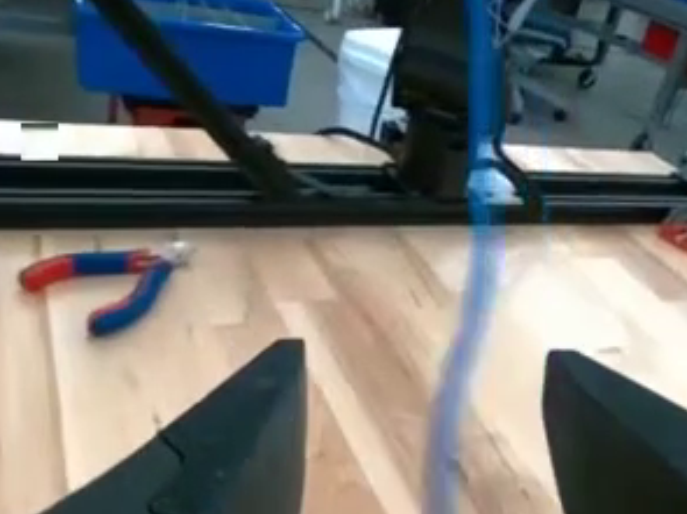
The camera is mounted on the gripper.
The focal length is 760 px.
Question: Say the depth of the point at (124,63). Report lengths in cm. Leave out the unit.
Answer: 181.1

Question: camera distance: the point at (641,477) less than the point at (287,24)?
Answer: yes

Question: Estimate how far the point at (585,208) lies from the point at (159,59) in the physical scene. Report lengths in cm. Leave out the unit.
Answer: 39.7

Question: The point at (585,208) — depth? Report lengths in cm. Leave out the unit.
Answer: 67.0

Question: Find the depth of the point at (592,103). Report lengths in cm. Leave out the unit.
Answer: 398.7

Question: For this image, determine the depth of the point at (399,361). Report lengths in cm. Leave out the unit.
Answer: 44.0

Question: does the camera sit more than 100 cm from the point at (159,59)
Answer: no

